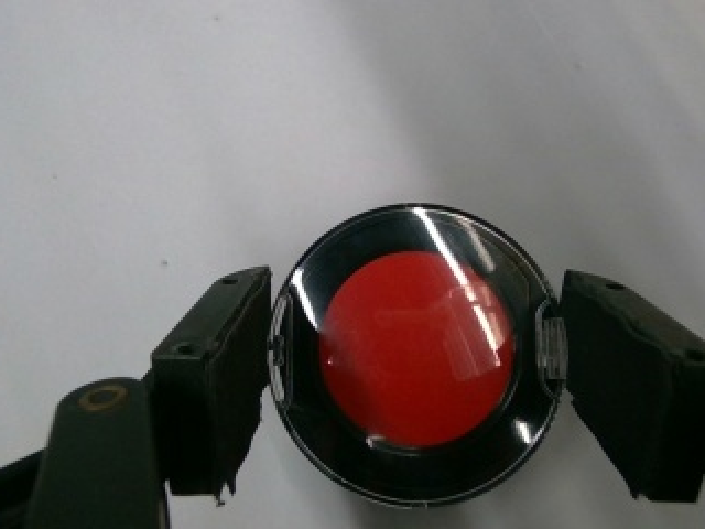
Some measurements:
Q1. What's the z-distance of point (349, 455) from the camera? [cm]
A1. Measured from the camera, point (349, 455) is 8.2 cm away.

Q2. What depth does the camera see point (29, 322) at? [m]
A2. Point (29, 322) appears at a camera distance of 0.127 m.

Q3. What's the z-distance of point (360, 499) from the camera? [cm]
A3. In camera coordinates, point (360, 499) has a depth of 11.2 cm.

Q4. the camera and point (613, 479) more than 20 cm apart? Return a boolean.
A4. false

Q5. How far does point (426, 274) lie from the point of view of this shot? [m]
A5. In camera coordinates, point (426, 274) has a depth of 0.086 m.

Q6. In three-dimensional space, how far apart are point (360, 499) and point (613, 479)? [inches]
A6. The distance from point (360, 499) to point (613, 479) is 2.4 in.

